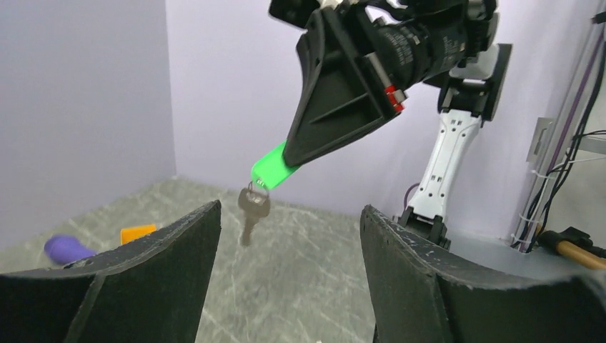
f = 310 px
Relative to the jaws, the side-to-side position of the green plastic tag near (270, 171) is 17 mm to the left.
The green plastic tag near (270, 171) lies ahead of the gripper tips, along the gripper axis, by 57 mm.
